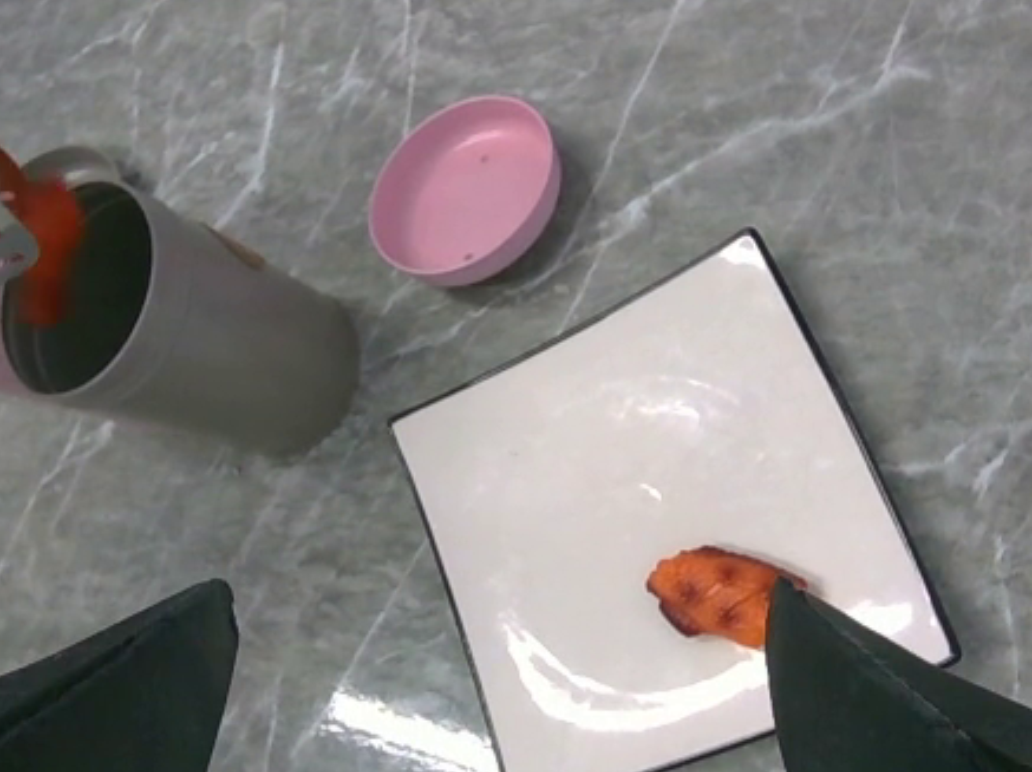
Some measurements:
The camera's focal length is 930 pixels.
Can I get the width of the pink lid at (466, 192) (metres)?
Roughly 0.11 m.
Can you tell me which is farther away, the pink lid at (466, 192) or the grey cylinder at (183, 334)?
The pink lid.
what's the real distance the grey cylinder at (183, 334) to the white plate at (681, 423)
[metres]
Roughly 0.24 m.
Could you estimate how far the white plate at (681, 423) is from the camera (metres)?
Roughly 0.45 m.
